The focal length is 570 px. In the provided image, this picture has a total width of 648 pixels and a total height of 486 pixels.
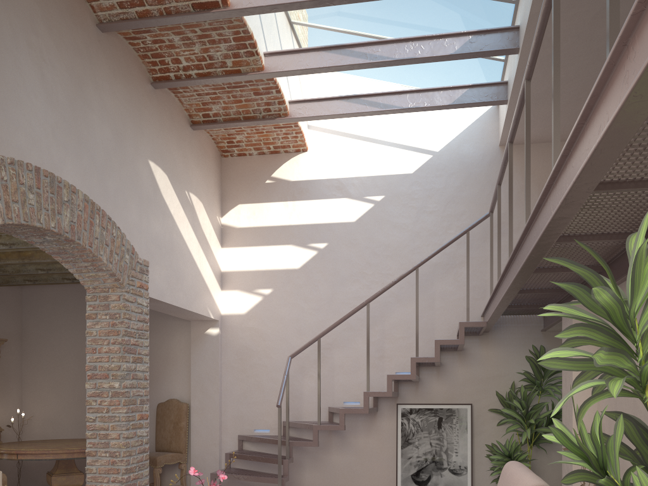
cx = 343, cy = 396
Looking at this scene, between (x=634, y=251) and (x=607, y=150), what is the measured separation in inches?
12.8

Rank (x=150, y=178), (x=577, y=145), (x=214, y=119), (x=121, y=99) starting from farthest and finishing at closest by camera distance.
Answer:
(x=214, y=119) → (x=150, y=178) → (x=121, y=99) → (x=577, y=145)

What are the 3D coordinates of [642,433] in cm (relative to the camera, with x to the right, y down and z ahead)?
(113, 14, 217)

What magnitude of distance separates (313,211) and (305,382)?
2.16m

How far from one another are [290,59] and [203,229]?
7.29 ft

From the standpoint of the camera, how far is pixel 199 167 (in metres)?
6.76

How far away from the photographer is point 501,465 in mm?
6146

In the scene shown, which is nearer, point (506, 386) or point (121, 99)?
point (121, 99)

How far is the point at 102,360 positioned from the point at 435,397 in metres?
3.78

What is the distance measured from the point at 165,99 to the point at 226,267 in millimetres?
2086

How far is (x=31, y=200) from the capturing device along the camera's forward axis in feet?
13.1

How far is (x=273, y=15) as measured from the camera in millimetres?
5756

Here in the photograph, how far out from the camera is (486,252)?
6.89m

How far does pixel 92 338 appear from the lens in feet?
17.1

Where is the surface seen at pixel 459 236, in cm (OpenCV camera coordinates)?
(122, -168, 605)

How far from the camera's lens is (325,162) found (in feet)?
23.7

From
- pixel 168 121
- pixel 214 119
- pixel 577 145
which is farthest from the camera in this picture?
pixel 214 119

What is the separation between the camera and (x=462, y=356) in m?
6.94

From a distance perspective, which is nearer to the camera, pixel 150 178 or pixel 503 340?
pixel 150 178

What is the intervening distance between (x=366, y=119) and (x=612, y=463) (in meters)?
6.30

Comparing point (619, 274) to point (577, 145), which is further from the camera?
point (619, 274)

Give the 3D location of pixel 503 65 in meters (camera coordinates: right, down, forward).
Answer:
(1.70, -3.51, 6.08)

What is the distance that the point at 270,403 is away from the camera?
7.35 m
